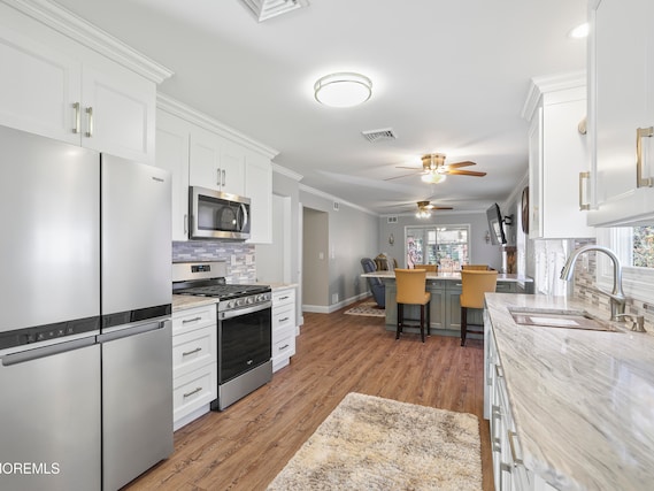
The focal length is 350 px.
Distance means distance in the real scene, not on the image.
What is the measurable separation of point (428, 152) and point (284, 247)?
91.6 inches

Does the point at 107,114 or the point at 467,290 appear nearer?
the point at 107,114

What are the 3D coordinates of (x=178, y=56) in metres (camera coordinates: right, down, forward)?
(-0.90, -1.15, 2.06)

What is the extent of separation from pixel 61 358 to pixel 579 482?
5.98 feet

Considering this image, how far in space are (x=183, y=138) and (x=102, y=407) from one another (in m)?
2.04

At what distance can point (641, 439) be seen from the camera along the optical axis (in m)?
0.71

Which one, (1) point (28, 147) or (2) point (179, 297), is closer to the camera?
(1) point (28, 147)

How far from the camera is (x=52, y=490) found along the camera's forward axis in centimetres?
143

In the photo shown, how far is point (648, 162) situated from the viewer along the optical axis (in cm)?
91

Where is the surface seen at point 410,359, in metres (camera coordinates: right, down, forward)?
(0.97, 1.33, 4.09)

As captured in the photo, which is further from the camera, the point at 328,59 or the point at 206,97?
the point at 206,97

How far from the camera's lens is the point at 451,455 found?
2.14 meters

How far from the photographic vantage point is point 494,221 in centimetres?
635

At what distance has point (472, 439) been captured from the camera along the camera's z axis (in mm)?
2319

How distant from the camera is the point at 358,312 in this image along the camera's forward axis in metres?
7.14

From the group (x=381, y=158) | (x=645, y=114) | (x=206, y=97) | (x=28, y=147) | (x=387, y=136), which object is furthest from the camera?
(x=381, y=158)

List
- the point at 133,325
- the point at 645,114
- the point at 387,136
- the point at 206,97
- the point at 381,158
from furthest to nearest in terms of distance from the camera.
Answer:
the point at 381,158
the point at 387,136
the point at 206,97
the point at 133,325
the point at 645,114

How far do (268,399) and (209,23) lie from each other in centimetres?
272

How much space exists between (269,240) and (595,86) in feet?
10.3

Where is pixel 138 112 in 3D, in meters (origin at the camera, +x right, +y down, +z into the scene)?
(-1.16, -0.82, 2.08)

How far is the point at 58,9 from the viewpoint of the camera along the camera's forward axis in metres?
1.59

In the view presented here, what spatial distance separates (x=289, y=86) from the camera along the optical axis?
2.45 metres

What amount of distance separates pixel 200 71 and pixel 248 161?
1.38 metres
